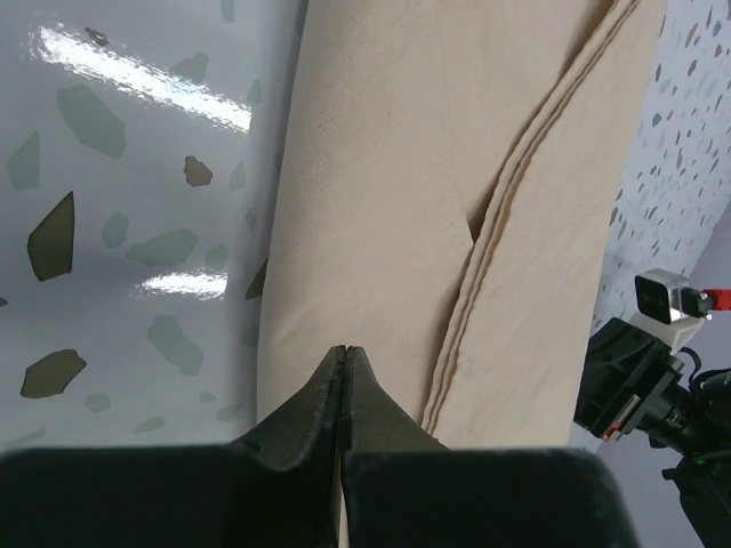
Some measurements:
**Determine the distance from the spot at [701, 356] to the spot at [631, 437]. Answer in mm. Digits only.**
192

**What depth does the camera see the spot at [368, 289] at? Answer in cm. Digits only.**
18.6

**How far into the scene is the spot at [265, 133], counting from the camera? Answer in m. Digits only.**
0.156

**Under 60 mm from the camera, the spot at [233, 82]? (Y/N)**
N

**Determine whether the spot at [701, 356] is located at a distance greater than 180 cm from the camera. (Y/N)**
N

